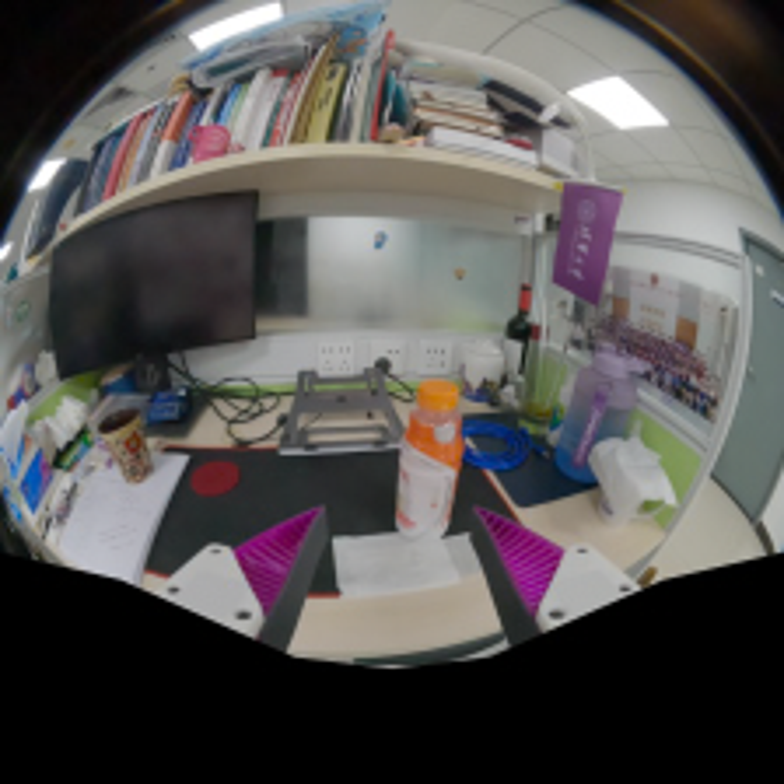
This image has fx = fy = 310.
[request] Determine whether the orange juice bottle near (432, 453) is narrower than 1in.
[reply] No
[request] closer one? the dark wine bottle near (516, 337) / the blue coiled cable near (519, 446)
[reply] blue coiled cable
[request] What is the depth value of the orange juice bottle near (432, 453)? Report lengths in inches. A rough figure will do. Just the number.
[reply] 11
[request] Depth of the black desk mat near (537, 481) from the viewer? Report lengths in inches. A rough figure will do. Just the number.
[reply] 17
